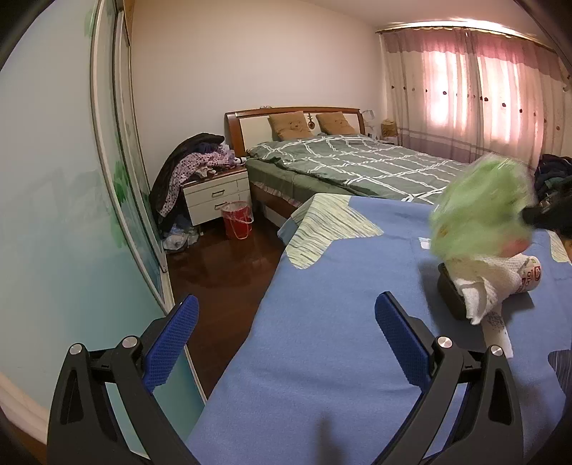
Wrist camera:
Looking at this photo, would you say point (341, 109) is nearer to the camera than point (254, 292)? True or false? False.
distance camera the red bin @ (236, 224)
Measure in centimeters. The depth is 177 cm.
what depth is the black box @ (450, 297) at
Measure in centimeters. It's roughly 17 cm from the lens.
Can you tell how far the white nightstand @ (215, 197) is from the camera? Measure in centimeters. The camera is 179 cm from the white nightstand @ (215, 197).
